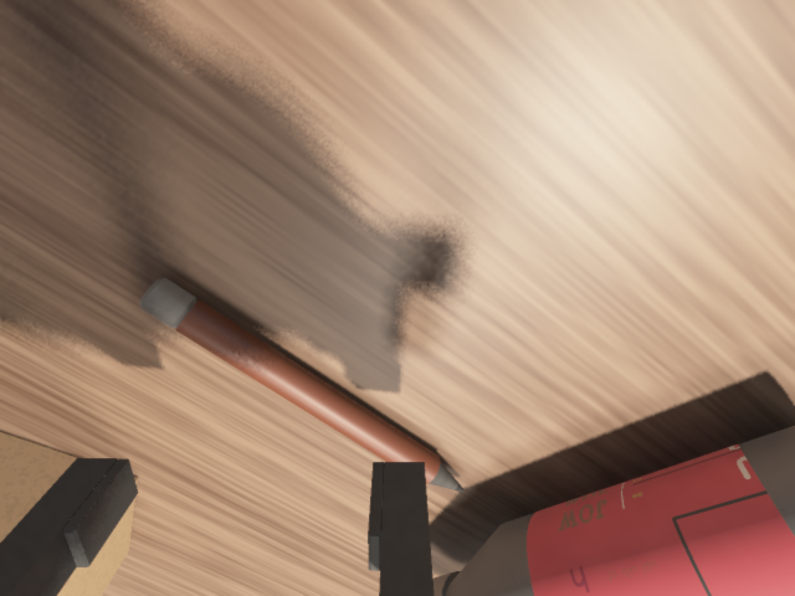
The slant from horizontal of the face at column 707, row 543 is 74 degrees.
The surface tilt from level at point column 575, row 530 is 79 degrees.
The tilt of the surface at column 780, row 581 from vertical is 37 degrees.
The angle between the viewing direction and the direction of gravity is 34 degrees.
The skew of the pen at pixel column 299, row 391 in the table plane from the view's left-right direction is 39 degrees.
